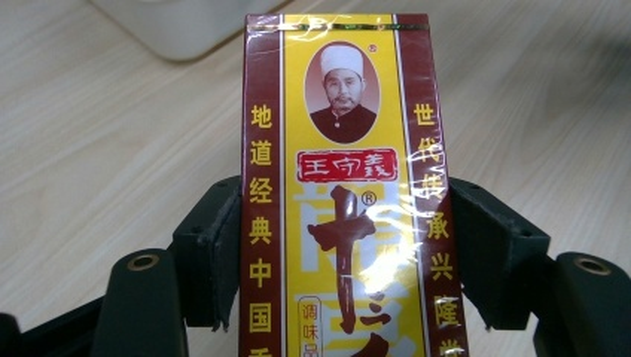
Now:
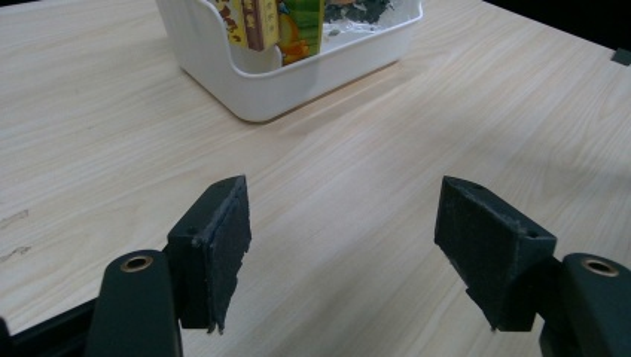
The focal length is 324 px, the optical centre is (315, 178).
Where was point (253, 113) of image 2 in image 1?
[180, 49]
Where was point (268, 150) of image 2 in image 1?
[203, 96]
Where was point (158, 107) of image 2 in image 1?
[59, 54]
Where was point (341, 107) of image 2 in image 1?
hidden
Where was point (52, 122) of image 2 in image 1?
out of view
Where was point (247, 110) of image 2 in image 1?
[167, 47]
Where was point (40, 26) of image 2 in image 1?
out of view
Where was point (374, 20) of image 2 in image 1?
out of view
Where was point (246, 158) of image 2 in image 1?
[176, 110]
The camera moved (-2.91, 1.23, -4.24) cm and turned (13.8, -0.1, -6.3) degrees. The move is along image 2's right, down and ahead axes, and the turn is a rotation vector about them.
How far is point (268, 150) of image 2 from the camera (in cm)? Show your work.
In image 1: (203, 96)
Lens distortion: small
With the camera's turn undone = (203, 96) rotated by (-13.8, 0.1, 6.3) degrees = (213, 164)
Shift in x = 213 - 268 = -55 px
Pixels from centre = 213 - 315 = -102 px
Depth = (focal length * move right - pixels from centre * move ahead) / shift = (324 * (-2.91) - (-102) * (-4.24)) / (-55) = (-942.84 - 432.48) / (-55) = -1375.32 / (-55) = 25.0 cm
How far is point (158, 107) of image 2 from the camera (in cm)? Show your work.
In image 1: (59, 54)
Lens distortion: small
With the camera's turn undone = (59, 54) rotated by (-13.8, 0.1, 6.3) degrees = (87, 113)
Shift in x = 87 - 158 = -71 px
Pixels from centre = 87 - 315 = -228 px
Depth = (focal length * move right - pixels from centre * move ahead) / shift = (324 * (-2.91) - (-228) * (-4.24)) / (-71) = (-942.84 - 966.72) / (-71) = -1909.56 / (-71) = 26.9 cm
